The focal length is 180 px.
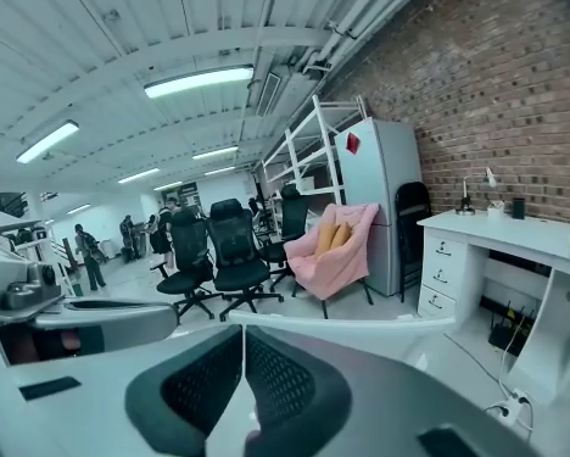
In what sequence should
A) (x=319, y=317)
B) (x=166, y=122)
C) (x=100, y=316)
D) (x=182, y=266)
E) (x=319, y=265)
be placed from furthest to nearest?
(x=166, y=122) → (x=182, y=266) → (x=319, y=317) → (x=319, y=265) → (x=100, y=316)

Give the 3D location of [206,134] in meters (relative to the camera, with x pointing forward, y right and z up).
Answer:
(3.936, -1.819, 2.312)

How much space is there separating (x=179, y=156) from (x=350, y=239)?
487.8 centimetres

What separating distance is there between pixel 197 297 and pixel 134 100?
114.59 inches

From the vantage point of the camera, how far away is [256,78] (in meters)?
2.44

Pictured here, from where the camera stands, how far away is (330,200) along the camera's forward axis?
3093 millimetres

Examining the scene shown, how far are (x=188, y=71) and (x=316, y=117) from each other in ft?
5.72

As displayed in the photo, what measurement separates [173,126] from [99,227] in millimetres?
3757

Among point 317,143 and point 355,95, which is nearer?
point 355,95

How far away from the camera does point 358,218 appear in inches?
62.31

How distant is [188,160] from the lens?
444.0cm

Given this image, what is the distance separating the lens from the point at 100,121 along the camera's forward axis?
1754 millimetres

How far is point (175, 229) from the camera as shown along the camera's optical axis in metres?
1.88

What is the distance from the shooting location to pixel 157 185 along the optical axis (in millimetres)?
4234

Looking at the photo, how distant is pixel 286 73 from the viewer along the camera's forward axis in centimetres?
219.8

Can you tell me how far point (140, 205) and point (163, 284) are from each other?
4019mm

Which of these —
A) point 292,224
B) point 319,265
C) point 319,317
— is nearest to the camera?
point 319,265

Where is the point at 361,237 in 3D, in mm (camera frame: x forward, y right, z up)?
(1437, 596, -63)

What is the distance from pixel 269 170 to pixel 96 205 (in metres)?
5.11

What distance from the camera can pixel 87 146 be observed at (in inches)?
82.76

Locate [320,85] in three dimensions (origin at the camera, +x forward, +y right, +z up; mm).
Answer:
(2433, 618, 2120)

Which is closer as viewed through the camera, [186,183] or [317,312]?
[317,312]

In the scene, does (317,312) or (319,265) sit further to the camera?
(317,312)
